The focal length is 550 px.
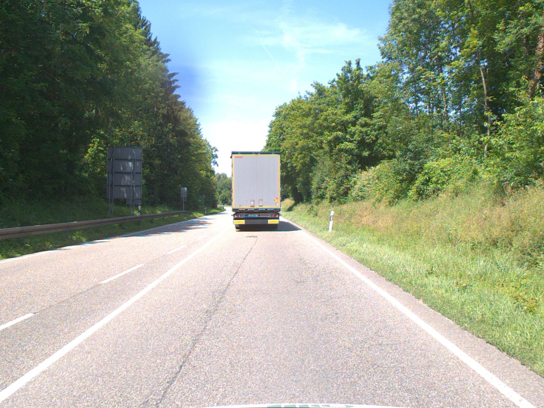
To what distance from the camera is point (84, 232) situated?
970 inches

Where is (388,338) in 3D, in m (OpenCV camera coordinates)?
(1.35, 1.47, 6.32)

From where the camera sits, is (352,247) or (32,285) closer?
(32,285)

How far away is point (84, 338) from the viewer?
622 centimetres

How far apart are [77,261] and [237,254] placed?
4.44 m

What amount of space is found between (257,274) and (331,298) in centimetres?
308

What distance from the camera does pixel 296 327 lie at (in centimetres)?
677

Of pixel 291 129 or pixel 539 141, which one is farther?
pixel 291 129

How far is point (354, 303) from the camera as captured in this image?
8.41 metres

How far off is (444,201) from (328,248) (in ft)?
17.6

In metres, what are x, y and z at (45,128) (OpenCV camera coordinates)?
(-13.71, -4.39, 33.50)

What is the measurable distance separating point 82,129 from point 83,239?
1147cm

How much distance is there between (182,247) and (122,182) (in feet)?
62.5

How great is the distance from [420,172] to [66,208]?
19.4 m

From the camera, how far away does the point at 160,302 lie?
334 inches

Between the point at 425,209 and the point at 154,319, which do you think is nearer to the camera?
the point at 154,319

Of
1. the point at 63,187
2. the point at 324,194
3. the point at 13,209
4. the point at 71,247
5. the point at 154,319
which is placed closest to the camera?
the point at 154,319

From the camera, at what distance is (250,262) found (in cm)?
1397

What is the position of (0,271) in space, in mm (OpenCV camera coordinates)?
(-6253, 1473, 12744)

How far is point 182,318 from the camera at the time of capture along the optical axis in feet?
24.0

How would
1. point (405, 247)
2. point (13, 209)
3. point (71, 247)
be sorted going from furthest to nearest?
point (13, 209) > point (71, 247) > point (405, 247)

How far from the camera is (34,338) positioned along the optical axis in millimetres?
6161

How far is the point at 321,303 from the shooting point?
8371 millimetres
